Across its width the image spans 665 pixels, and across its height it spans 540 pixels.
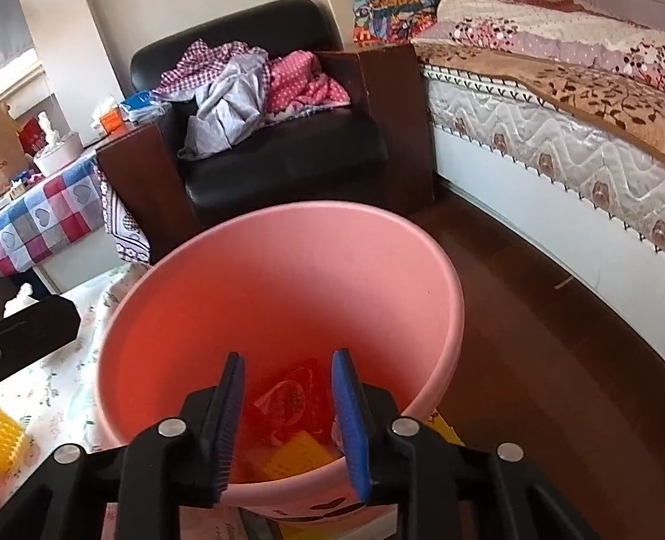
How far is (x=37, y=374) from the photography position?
0.240 m

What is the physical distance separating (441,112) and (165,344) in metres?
0.978

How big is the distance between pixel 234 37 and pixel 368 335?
4.229 feet

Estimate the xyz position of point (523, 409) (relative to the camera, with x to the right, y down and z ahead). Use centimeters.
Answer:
(38.3, 26.7, 58.8)

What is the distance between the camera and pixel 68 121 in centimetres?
108.7

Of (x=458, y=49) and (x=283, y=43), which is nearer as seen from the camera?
(x=458, y=49)

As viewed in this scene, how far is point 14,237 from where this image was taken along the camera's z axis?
73.4 centimetres

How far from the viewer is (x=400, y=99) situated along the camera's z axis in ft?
3.039

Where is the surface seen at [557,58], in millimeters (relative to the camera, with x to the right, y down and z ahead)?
(600, -532, 655)

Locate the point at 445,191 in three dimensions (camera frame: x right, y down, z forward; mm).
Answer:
(392, -265, 1159)

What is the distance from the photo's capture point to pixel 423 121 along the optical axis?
0.984 meters

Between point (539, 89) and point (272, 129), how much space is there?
72.6 centimetres

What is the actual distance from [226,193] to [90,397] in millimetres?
742

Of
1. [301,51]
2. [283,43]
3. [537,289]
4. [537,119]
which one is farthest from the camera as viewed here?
[283,43]

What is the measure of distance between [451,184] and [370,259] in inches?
37.85

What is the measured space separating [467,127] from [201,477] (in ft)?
3.255

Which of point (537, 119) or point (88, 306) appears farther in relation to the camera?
point (537, 119)

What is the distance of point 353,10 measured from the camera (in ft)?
3.938

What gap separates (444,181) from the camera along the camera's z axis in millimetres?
1148

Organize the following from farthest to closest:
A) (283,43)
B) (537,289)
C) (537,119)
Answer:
1. (283,43)
2. (537,289)
3. (537,119)

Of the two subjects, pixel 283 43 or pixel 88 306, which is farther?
pixel 283 43

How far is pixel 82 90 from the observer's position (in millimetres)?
1051

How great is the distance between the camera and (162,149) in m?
0.780
